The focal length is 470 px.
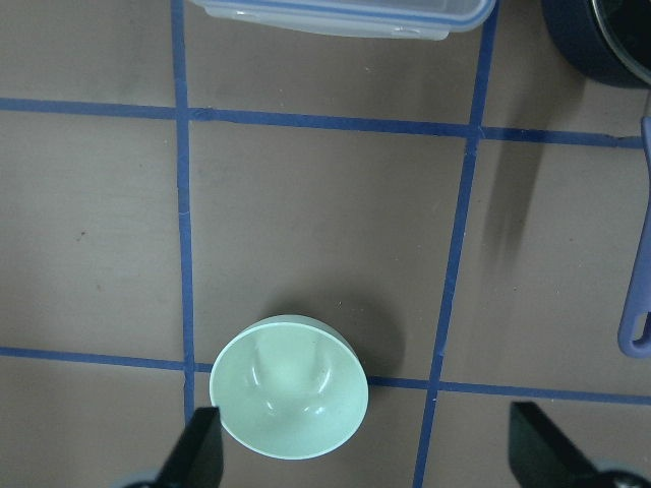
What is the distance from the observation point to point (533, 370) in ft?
1.441

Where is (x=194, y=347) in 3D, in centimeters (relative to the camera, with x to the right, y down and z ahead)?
(-12.6, 9.7, 45.1)

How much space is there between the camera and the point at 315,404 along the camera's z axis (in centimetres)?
44.4

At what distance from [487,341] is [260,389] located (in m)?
0.215

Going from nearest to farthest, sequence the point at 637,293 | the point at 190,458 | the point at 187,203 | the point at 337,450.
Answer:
the point at 190,458
the point at 637,293
the point at 187,203
the point at 337,450

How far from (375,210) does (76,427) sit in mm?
381

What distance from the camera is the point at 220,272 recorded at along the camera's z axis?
0.425m

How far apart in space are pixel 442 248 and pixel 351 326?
0.110 meters

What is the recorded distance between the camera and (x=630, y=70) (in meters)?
0.280

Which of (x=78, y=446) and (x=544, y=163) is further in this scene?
(x=78, y=446)

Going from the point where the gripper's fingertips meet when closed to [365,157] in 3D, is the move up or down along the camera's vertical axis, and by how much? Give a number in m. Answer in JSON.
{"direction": "up", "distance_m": 0.130}

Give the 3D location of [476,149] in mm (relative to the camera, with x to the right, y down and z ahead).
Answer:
(121, -77, 380)

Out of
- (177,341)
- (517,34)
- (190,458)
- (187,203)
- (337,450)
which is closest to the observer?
(190,458)

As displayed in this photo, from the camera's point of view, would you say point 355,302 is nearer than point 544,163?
No

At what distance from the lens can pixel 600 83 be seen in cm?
36.0

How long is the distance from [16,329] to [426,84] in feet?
1.438

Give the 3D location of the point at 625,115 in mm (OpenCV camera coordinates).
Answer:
(232, -102, 366)

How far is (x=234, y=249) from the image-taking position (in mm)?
418

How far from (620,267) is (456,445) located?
0.748ft

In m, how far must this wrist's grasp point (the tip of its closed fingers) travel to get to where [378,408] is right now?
0.319

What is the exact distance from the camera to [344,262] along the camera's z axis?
417mm

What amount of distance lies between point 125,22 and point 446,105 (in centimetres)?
25.7

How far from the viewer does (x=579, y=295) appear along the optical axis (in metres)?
0.414

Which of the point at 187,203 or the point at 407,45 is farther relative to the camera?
the point at 187,203

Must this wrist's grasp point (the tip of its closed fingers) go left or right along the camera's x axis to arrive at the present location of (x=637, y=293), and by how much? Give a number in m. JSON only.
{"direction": "right", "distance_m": 0.194}

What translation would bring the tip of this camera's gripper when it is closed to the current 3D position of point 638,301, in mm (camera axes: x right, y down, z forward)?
(196, -20, 154)

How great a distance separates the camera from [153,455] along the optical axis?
1.620 feet
